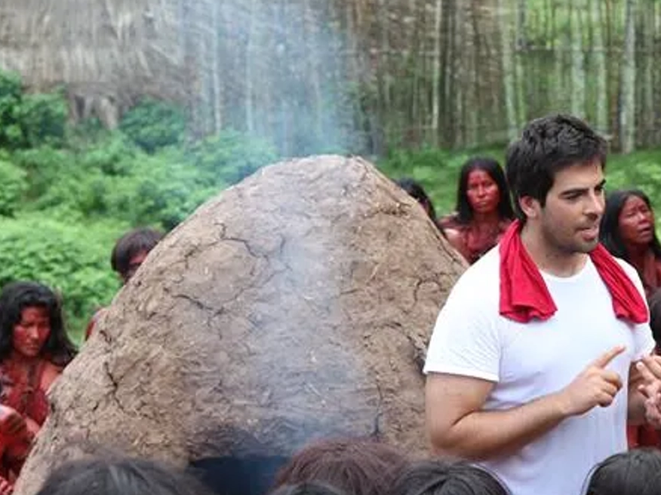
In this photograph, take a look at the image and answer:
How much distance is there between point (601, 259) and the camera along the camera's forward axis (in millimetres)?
4752

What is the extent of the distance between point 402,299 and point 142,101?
996 centimetres

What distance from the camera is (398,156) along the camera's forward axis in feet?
48.1

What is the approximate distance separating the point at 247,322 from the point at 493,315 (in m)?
1.49

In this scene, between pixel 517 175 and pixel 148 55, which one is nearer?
pixel 517 175

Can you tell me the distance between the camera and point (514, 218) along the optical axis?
338 inches

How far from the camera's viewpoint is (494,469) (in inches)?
180

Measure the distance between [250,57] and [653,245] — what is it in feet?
24.0

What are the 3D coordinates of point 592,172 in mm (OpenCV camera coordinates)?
(666, -191, 4571)

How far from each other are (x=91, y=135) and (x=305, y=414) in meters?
10.4

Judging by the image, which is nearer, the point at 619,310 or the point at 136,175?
the point at 619,310

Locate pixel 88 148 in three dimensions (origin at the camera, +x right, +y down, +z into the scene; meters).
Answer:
(-2.07, -0.85, 15.75)

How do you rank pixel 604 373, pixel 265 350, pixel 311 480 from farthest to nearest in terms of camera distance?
1. pixel 265 350
2. pixel 604 373
3. pixel 311 480

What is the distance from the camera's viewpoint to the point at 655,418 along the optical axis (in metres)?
4.67

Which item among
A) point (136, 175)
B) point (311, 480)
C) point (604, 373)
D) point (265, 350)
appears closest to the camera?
point (311, 480)

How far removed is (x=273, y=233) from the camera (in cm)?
592

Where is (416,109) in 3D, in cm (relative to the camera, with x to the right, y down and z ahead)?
(71, -113, 1485)

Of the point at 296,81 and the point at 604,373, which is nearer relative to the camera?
the point at 604,373

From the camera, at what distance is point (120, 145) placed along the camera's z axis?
1531 centimetres

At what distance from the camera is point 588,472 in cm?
458

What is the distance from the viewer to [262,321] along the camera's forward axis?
5835 mm

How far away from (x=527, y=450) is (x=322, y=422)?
1292 millimetres

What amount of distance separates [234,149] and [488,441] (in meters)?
10.0
